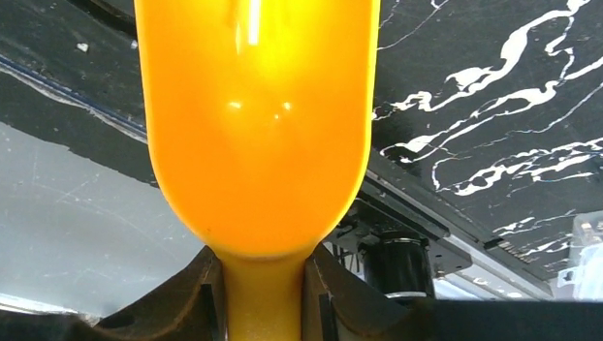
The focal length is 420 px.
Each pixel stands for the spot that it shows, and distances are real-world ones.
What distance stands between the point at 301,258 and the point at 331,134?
36 millimetres

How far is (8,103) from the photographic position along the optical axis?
0.844ft

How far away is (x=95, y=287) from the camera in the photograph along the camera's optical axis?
52.2 centimetres

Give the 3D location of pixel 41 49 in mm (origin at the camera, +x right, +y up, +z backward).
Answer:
(-149, 69, -231)

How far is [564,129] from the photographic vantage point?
0.296 metres

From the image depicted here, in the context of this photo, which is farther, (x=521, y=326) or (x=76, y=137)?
(x=76, y=137)

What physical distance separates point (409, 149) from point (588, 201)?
7.10 inches

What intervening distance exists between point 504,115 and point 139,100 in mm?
237

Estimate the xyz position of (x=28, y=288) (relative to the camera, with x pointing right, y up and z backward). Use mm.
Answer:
(-364, -157, -526)

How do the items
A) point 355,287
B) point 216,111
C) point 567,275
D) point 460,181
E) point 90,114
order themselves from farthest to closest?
1. point 567,275
2. point 460,181
3. point 90,114
4. point 216,111
5. point 355,287

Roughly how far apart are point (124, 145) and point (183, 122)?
19.9 cm

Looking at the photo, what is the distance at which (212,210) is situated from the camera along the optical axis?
4.55 inches

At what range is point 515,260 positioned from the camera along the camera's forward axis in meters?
0.469

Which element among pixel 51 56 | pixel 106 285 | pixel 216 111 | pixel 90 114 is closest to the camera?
pixel 216 111

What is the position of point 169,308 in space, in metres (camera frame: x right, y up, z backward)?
(-0.025, -0.026, -0.077)

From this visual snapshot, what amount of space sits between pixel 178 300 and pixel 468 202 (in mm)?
335

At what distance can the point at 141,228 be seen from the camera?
0.395m

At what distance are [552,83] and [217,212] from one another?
9.25 inches

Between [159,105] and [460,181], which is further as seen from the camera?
[460,181]

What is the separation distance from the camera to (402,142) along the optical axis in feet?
0.995

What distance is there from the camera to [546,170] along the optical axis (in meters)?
0.333

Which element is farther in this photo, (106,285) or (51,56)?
(106,285)

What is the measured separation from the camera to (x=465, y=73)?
25.4 cm
